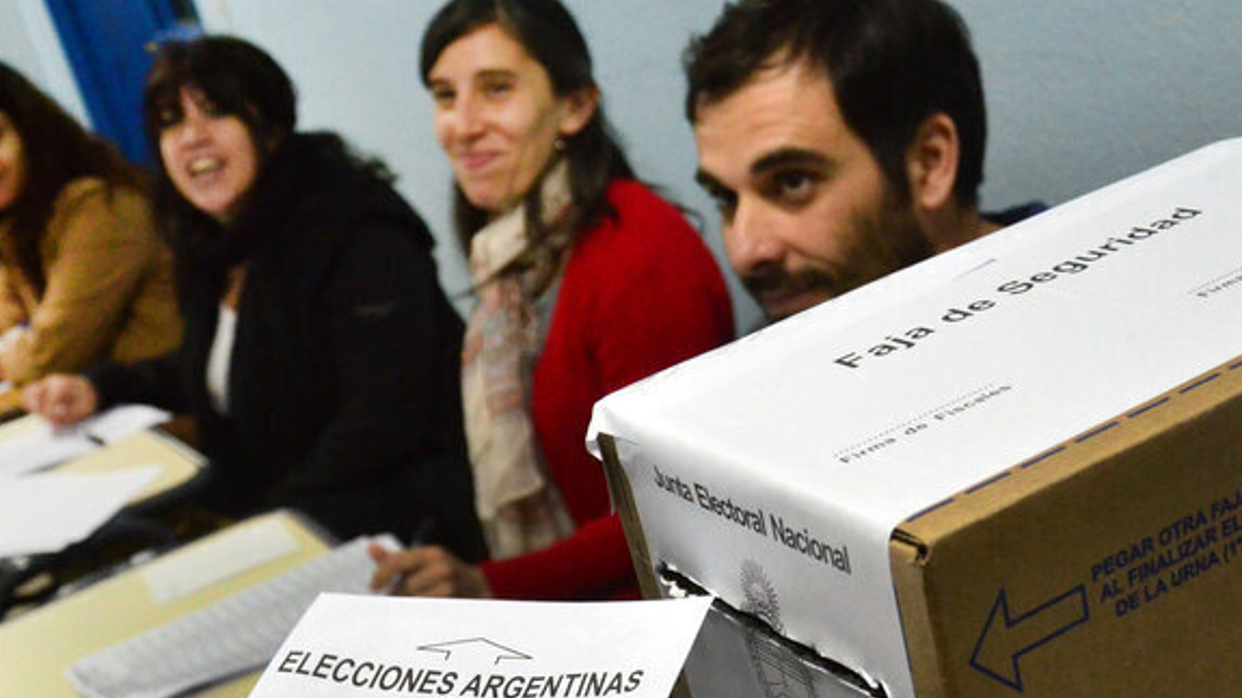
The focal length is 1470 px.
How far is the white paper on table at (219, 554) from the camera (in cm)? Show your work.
Opposite edges: (145, 589), (299, 527)
True span ≈ 23.9 cm
Apparent span = √((299 − 145)² + (589 − 527)²) = 166 px
Distance from the camera = focal length × true span ÷ apparent span = 1470 × 23.9 ÷ 166 = 211.6 cm
